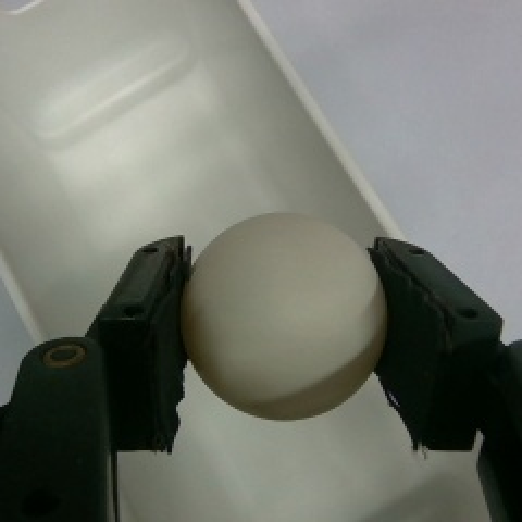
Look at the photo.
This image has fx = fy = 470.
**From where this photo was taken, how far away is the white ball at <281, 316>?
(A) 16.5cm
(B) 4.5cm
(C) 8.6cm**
(C)

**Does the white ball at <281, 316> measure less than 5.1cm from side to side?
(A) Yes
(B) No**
(A)

